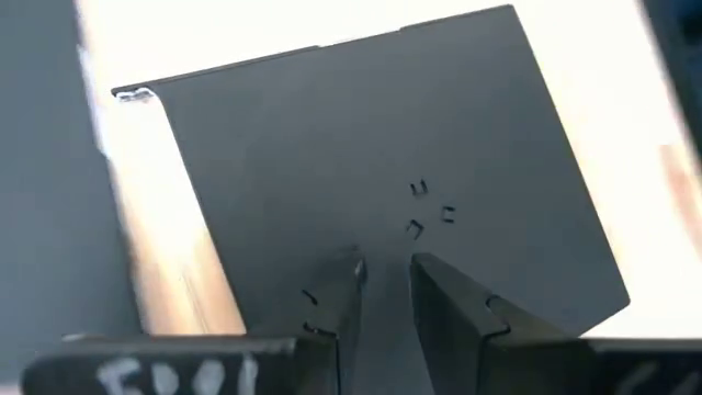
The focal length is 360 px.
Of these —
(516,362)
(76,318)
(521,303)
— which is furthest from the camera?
(521,303)

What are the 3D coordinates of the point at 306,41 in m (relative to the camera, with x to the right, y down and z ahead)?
(-0.014, -0.047, 0.105)

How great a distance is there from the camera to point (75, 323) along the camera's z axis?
0.082 metres

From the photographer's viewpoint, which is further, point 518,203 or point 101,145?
point 518,203

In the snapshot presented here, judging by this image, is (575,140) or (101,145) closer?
(101,145)

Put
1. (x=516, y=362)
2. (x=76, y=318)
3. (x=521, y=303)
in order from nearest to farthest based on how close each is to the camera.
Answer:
(x=516, y=362), (x=76, y=318), (x=521, y=303)

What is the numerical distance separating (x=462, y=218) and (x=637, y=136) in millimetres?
88

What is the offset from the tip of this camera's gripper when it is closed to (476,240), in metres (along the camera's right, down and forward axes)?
(0.030, -0.006, 0.006)

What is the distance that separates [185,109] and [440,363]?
88mm

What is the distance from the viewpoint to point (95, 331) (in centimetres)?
8.3

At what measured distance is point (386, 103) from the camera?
11.1 centimetres

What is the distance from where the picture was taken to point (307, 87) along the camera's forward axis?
10.4 cm

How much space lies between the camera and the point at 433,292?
7.8 cm

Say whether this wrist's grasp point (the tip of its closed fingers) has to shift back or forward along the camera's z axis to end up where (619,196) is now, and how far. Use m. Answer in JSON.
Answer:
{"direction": "forward", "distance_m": 0.027}

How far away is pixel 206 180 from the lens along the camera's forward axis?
9.3 cm

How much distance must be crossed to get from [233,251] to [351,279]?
3.4 centimetres

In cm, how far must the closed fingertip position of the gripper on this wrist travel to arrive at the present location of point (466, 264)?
2.6

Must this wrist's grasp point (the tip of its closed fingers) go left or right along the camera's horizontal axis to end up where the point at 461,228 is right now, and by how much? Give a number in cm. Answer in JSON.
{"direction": "right", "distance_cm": 2.4}

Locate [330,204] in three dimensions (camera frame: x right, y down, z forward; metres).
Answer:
(-0.007, 0.001, 0.102)

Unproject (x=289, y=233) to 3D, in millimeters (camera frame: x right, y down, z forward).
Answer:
(-18, 9, 98)

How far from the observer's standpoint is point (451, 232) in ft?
0.372

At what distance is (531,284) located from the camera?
12.0 centimetres

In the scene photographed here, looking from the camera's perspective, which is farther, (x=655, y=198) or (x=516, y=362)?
(x=655, y=198)

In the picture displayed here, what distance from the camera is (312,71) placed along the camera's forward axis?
0.105 m

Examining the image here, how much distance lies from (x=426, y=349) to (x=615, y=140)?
0.382ft

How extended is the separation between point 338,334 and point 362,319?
4.3 cm

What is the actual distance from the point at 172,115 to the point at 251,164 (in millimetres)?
23
